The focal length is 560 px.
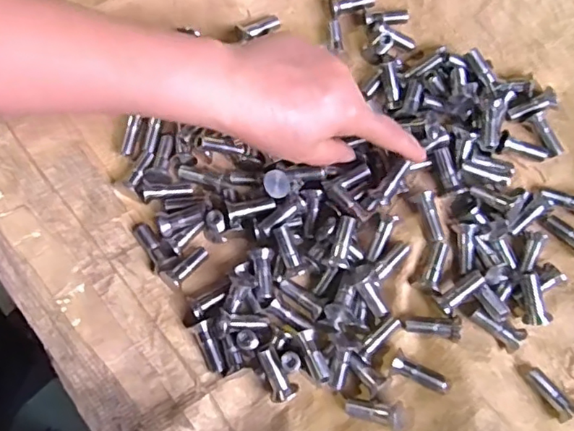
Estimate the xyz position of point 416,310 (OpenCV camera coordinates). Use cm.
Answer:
(8.7, 6.4, 37.7)

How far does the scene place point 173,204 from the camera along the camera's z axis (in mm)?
404

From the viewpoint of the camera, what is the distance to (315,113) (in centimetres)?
33.0

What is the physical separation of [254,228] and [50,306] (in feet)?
0.476

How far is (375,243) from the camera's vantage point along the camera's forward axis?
38.7 cm

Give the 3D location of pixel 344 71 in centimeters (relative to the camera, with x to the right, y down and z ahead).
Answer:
(3.5, -8.7, 34.0)

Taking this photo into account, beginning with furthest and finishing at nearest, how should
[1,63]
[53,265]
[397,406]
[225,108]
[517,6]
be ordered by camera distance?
[517,6], [53,265], [397,406], [225,108], [1,63]

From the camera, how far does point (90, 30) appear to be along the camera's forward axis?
27.0 cm

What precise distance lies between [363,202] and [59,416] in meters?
0.468

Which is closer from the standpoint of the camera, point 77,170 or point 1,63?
point 1,63

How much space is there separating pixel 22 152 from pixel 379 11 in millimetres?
293

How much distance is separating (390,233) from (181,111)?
169 mm

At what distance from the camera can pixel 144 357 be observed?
0.371 metres

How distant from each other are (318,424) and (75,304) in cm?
17.9

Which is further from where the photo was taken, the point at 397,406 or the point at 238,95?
the point at 397,406

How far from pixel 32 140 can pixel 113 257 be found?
0.343 ft

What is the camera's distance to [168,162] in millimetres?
410

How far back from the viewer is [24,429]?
63.8 cm

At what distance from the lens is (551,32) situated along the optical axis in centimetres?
42.9

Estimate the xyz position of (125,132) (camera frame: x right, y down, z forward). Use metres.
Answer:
(-0.122, -0.062, 0.423)

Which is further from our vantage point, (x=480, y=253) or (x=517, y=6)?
(x=517, y=6)

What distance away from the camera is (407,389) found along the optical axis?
36.4 cm

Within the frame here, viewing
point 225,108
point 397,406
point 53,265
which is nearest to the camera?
point 225,108
